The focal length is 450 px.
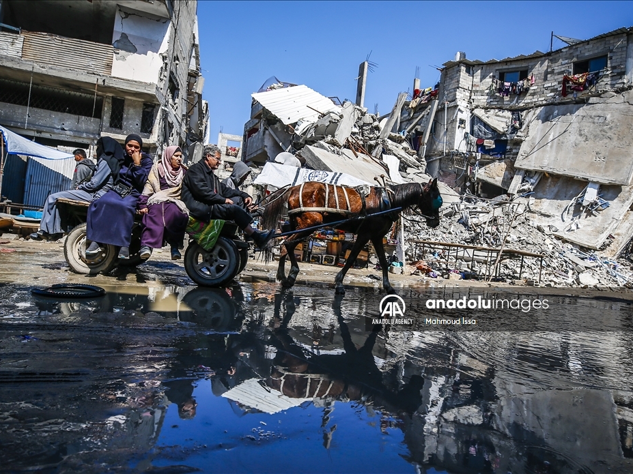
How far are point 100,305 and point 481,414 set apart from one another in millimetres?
3544

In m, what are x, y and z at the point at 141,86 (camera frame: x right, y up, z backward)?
(-7.42, 6.38, -18.89)

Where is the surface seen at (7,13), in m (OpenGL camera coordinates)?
(-13.91, 10.06, -20.01)

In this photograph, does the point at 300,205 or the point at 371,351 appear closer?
the point at 371,351

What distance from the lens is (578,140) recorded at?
27543mm

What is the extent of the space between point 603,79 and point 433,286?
25.4 meters

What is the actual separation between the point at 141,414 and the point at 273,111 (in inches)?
813

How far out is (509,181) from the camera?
30.4 meters

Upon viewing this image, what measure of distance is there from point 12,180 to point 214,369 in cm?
1734

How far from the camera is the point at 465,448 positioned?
2284 mm

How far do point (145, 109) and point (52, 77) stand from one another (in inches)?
148

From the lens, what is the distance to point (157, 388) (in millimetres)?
2530

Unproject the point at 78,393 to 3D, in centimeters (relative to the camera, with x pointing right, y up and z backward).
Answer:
(-124, -82, -231)

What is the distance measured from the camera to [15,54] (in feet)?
58.1

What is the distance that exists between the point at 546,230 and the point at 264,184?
1615 cm

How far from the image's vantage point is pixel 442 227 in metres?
20.7

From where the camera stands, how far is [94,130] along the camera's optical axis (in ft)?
63.8

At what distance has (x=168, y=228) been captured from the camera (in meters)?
5.89

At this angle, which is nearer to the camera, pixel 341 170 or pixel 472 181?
pixel 341 170

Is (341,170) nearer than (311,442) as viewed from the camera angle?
No

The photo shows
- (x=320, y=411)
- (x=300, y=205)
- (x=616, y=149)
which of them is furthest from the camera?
(x=616, y=149)

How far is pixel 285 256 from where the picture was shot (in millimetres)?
7578

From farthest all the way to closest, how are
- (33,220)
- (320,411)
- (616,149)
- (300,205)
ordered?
(616,149) → (33,220) → (300,205) → (320,411)
